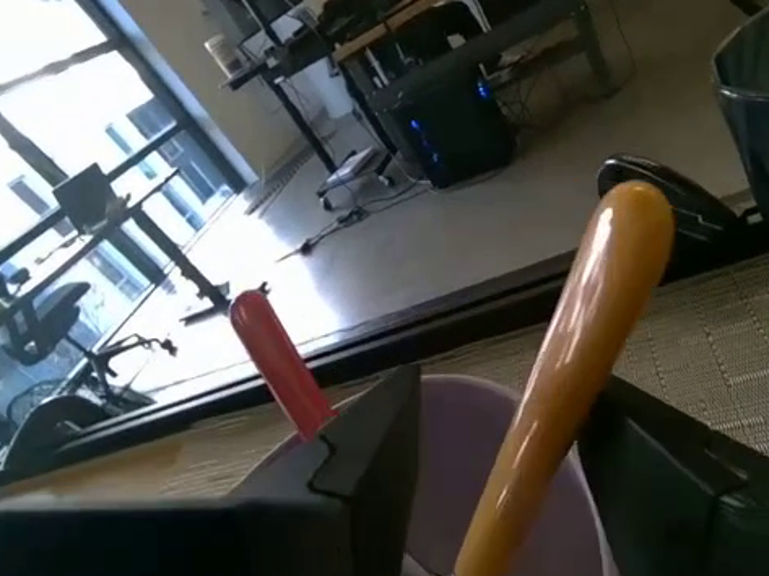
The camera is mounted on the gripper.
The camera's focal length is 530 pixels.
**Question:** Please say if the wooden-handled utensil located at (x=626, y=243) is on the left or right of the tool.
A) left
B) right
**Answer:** B

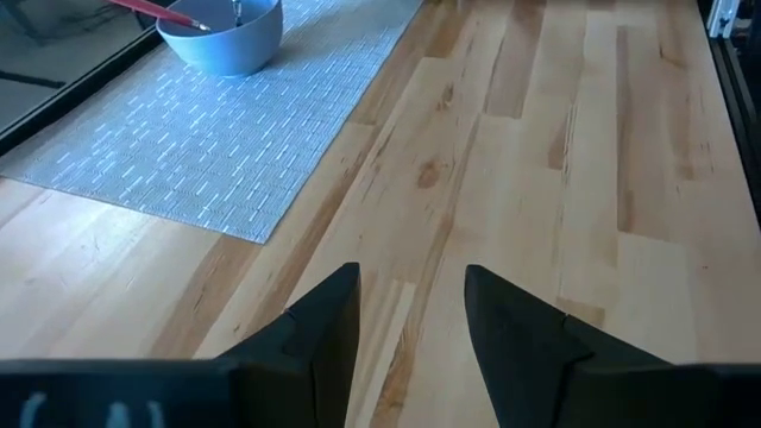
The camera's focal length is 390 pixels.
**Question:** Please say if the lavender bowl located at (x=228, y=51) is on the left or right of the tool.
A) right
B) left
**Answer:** B

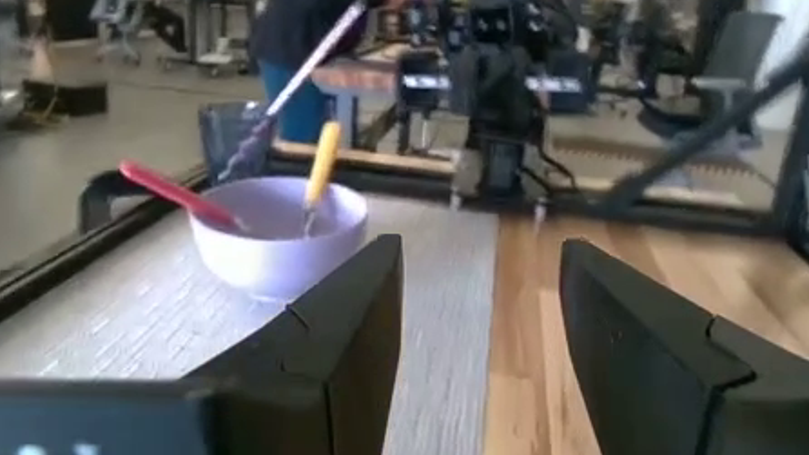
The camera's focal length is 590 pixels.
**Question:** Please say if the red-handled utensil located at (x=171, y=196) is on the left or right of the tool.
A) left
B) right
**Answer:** A

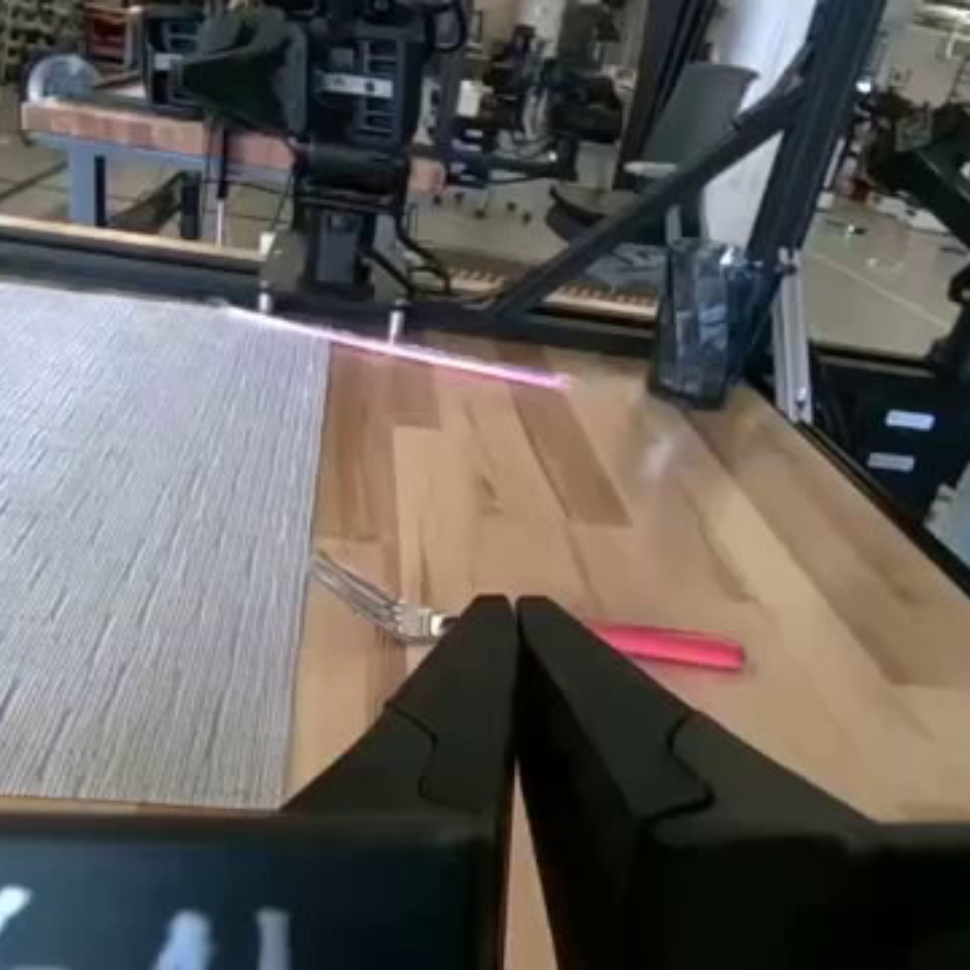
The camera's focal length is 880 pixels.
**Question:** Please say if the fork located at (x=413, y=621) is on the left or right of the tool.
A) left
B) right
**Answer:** A

